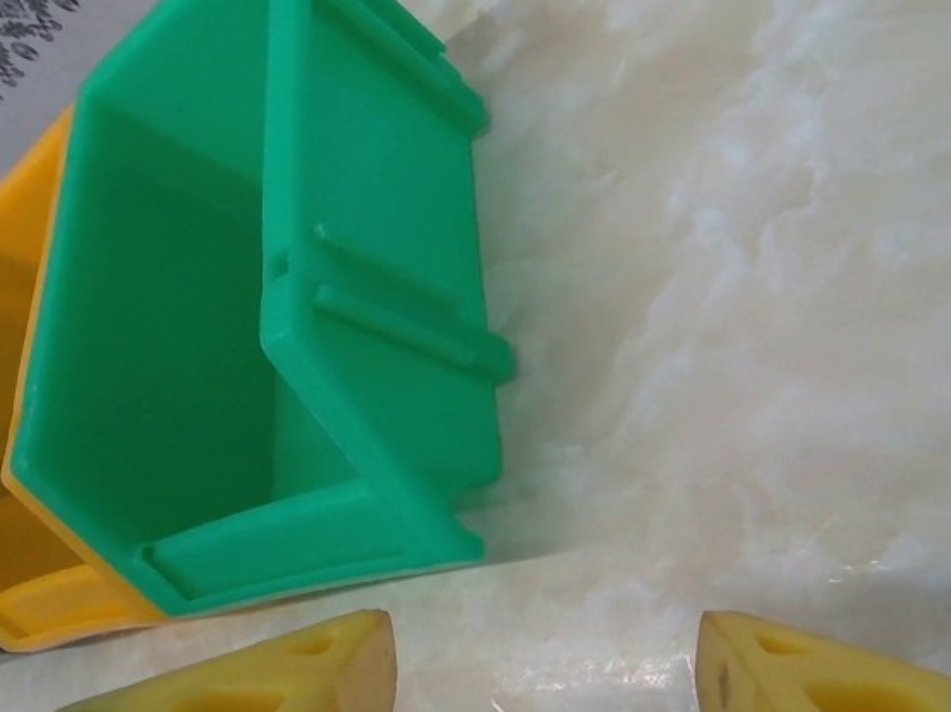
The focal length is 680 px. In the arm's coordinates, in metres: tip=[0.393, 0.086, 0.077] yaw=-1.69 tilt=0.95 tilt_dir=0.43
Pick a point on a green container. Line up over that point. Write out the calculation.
Green container: pixel (323, 409)
Where the gripper would land: (728, 632)
Gap right in the picture ~ -0.053 m
Gap up in the picture ~ 0.043 m
Picture right, in the arm's axes = (cos(yaw), sin(yaw)) = (cos(-1.69), sin(-1.69)) = (-0.119, -0.993)
Picture up, in the arm's axes = (-sin(yaw), cos(yaw)) = (0.993, -0.119)
Move = gap right * picture right + gap up * picture up = -0.053 * (-0.119, -0.993) + 0.043 * (0.993, -0.119) = (0.049, 0.048) m
New position = tip + move = (0.393, 0.086) + (0.049, 0.048) = (0.442, 0.134) m
Length of the move = sqrt(0.049**2 + 0.048**2) = 0.069 m
Lined up to begin with (within 0.02 m)? 0.069 >= 0.02, so no
